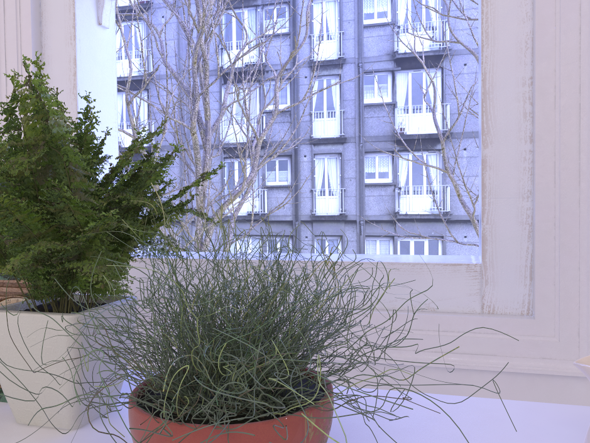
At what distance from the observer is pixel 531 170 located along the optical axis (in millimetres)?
1171

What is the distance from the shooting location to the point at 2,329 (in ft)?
2.63

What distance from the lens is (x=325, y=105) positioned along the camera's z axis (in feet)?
15.3

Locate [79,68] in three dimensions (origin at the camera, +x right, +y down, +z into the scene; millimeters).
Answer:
(-575, -407, 1493)

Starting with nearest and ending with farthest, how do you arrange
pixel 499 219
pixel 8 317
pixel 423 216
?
pixel 8 317 → pixel 499 219 → pixel 423 216

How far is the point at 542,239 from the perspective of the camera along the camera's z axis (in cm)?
114

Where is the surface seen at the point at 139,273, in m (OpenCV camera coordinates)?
(-0.40, 0.14, 1.45)

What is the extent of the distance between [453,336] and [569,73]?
587 mm

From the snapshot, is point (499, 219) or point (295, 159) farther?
point (295, 159)

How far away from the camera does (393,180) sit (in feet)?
14.9

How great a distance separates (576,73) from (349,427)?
82cm

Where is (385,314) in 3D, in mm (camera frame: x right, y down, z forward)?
(201, 206, 1235)

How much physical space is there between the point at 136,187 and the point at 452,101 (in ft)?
12.9

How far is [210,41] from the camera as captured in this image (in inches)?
121

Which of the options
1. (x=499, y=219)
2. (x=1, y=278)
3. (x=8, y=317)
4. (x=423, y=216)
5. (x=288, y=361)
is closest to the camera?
(x=288, y=361)

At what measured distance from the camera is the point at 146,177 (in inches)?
32.8

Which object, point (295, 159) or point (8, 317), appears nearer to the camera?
point (8, 317)

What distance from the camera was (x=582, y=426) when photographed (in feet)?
2.59

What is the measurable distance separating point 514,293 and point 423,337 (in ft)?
0.70

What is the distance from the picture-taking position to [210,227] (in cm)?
325

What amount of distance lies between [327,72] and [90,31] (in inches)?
130

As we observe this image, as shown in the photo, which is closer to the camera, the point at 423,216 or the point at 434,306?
the point at 434,306

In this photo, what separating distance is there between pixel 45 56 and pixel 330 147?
10.8ft
